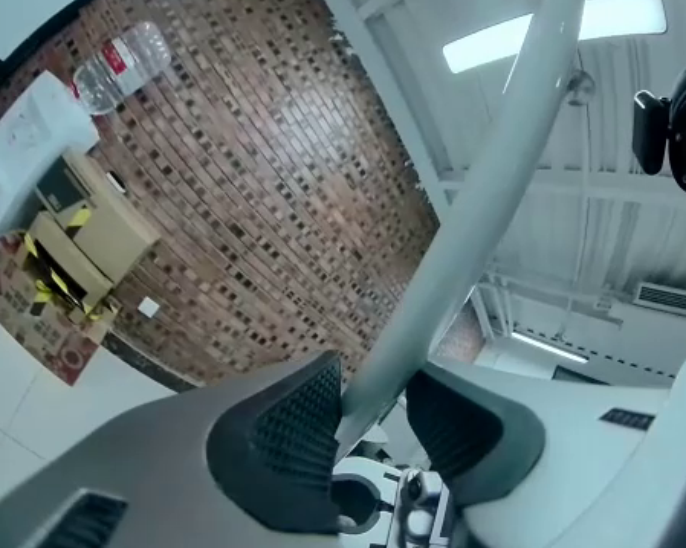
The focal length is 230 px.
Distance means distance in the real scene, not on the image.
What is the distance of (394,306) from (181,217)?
6.022 ft

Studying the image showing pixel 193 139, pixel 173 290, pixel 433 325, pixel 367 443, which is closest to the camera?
pixel 433 325

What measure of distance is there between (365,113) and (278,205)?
937mm

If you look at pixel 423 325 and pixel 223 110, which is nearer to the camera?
pixel 423 325

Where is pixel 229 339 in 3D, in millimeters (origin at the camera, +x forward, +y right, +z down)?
(1426, -715, 430)

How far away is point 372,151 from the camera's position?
1.55 m

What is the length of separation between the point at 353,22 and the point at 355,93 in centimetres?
62.5

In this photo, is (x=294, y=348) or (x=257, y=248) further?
(x=294, y=348)

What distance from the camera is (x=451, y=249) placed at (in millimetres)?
70

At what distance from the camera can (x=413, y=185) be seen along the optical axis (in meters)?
1.88

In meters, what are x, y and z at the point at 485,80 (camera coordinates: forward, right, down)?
(1.115, 1.030, -1.396)

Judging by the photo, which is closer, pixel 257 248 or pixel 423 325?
pixel 423 325

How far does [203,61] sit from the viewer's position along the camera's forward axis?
2.693ft

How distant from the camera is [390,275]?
2031mm

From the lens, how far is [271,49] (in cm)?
95.3

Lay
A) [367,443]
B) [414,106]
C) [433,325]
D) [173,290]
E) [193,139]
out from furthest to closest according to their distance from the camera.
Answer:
[414,106]
[367,443]
[173,290]
[193,139]
[433,325]

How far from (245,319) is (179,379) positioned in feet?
1.91

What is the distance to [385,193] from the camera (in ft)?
5.70

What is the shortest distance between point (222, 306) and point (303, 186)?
87.9 centimetres

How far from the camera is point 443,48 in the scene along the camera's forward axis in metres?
0.85

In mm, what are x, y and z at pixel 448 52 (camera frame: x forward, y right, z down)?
(859, 588, -1262)

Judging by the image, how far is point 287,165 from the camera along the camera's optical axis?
1283 mm

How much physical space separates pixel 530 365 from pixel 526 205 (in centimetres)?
327.8
